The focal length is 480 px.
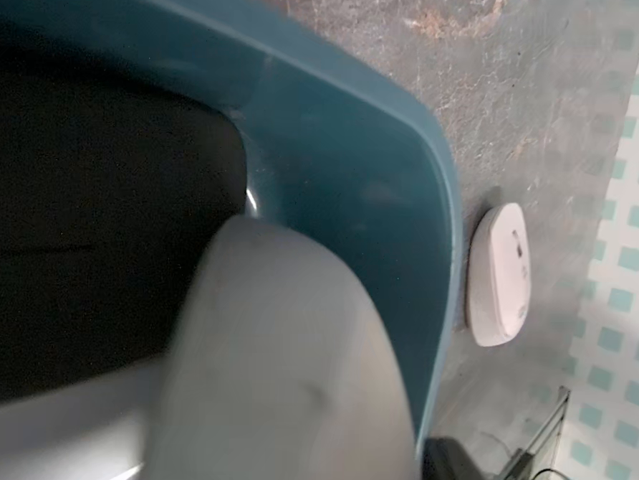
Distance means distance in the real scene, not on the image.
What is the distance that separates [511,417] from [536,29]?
0.368m

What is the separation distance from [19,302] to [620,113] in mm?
708

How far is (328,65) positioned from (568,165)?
0.470m

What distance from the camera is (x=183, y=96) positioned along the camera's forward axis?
105 mm

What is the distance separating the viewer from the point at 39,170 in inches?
3.25

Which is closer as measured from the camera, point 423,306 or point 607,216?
point 423,306

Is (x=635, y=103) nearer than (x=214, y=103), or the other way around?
(x=214, y=103)

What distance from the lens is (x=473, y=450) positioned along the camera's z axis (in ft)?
1.452

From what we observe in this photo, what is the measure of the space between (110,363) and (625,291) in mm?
813

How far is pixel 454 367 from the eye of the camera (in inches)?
13.83

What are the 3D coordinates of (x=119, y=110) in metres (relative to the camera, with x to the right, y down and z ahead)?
(-0.039, -0.024, 0.092)

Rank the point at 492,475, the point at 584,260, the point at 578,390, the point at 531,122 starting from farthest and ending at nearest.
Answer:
the point at 578,390 → the point at 584,260 → the point at 492,475 → the point at 531,122

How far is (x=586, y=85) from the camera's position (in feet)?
1.506

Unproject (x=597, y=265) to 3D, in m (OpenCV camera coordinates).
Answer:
(0.429, 0.033, 0.763)

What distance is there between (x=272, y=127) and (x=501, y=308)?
0.251m

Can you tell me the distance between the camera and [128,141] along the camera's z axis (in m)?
0.095

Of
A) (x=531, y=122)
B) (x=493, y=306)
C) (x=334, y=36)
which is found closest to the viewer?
(x=334, y=36)

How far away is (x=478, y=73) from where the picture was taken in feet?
0.885

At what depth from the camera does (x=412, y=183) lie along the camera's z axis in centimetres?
11.7

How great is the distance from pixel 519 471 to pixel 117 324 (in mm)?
640

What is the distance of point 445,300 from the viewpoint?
132 mm

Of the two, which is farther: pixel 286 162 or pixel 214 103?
pixel 286 162

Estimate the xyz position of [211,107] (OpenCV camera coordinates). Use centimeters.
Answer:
(-2.6, -3.0, 11.2)
